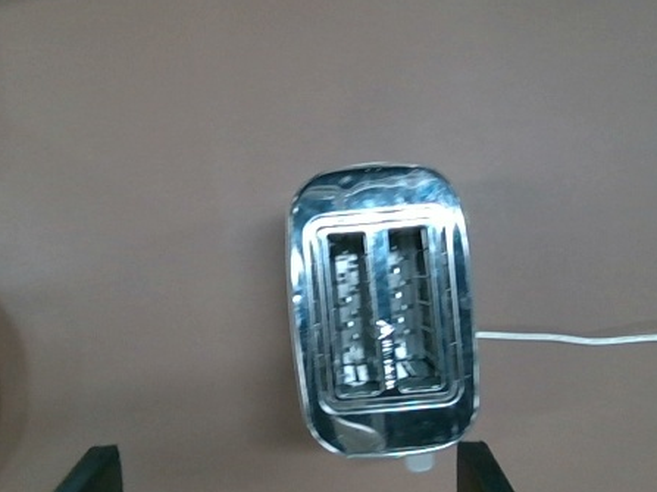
What's the range from the camera to the toaster at (382,312)?

489 mm or so.

Find the distance between pixel (428,433) and the camera.

Close to 478 mm.

is pixel (218,53) nearer to camera compared to pixel (394,263)
Write 1 for yes and 0 for no.

0

Say the depth of pixel (453,203).

It's 487 mm away.

Quick one: depth of pixel (647,97)?

Around 667 mm.

